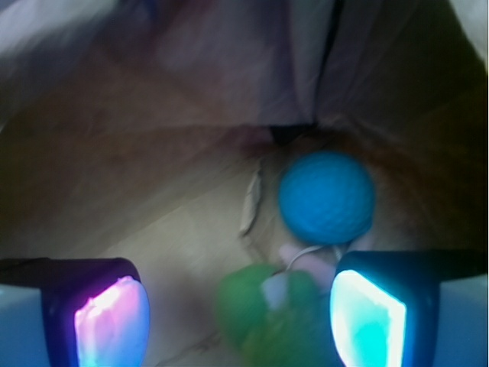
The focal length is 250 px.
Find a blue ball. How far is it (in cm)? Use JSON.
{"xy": [326, 193], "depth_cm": 9.8}
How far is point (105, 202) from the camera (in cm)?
12.7
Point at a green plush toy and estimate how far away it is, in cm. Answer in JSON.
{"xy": [270, 310], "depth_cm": 8.2}
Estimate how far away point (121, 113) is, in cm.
8.6
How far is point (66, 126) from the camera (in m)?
0.09
